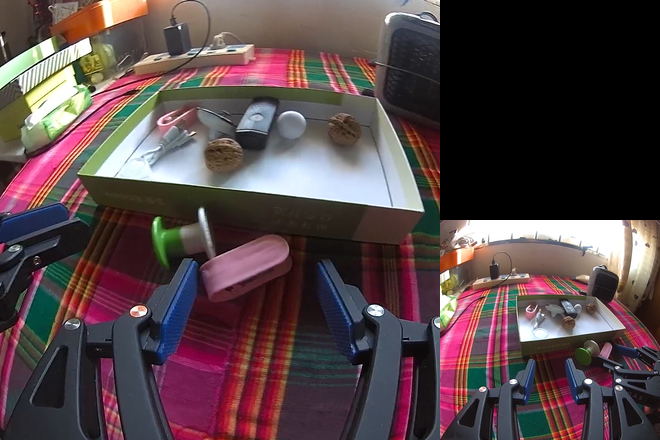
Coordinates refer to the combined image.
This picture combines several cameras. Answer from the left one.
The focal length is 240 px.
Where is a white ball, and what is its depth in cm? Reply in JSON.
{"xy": [291, 124], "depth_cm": 19.8}
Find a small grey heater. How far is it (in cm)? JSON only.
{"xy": [426, 70], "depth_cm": 18.0}
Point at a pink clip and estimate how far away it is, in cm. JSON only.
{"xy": [174, 117], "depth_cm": 23.0}
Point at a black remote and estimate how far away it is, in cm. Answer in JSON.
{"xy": [256, 123], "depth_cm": 19.1}
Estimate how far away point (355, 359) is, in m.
0.060
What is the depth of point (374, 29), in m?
0.402
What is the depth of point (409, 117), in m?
0.229
